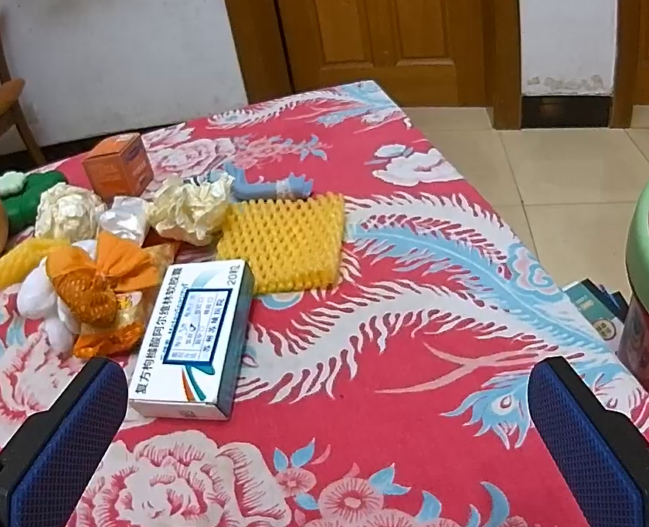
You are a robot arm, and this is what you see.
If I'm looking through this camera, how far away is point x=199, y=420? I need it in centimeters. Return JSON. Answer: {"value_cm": 21.7}
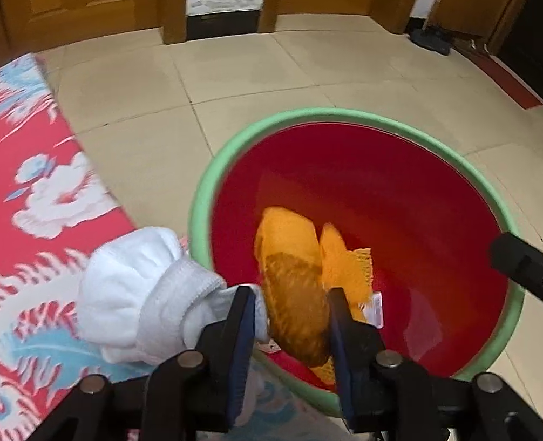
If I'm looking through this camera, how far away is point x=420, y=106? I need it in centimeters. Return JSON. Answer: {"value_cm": 127.0}
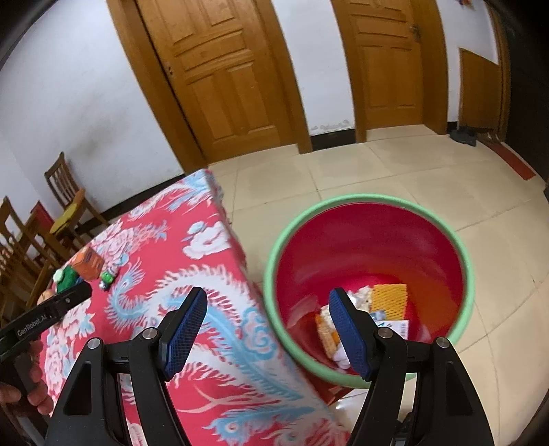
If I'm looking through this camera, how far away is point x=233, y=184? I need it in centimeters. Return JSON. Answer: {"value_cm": 142.9}
